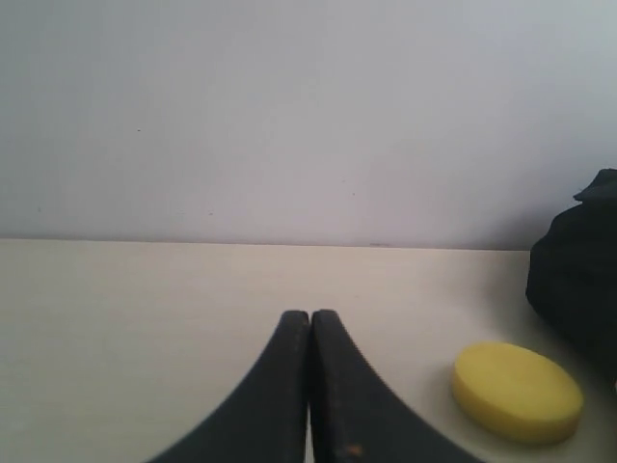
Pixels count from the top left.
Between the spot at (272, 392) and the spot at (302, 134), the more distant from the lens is the spot at (302, 134).
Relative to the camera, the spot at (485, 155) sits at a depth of 0.688 metres.
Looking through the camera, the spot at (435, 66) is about 0.634 metres away.
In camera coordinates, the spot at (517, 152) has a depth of 0.690 metres.
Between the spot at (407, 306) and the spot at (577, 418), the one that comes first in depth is the spot at (577, 418).
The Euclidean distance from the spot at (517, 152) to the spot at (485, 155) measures 0.046 metres.
